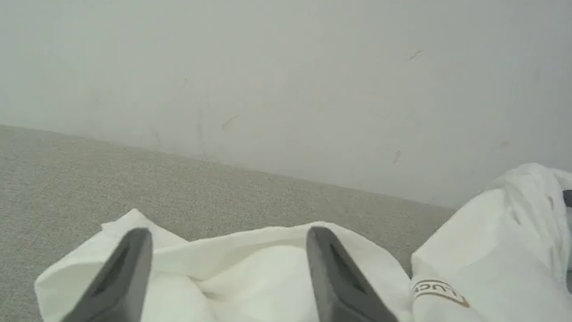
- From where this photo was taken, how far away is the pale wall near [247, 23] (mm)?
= 473
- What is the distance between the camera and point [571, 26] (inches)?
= 18.8
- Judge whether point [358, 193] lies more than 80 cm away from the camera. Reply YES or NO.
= NO
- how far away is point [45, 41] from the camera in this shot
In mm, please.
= 479
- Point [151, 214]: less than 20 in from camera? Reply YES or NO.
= YES
